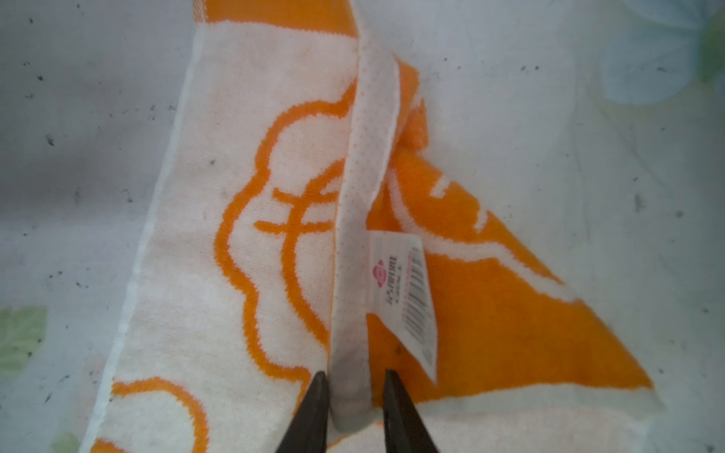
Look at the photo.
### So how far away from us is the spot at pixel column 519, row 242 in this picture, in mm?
Around 112 millimeters.

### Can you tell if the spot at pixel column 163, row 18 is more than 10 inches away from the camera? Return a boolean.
False

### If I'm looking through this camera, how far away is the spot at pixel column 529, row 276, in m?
Around 0.107 meters.

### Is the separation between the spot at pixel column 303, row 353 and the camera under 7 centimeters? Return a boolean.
False

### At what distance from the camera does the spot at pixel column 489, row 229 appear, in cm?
Around 10.8 centimeters.

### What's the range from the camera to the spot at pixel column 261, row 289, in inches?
Around 4.6 inches.

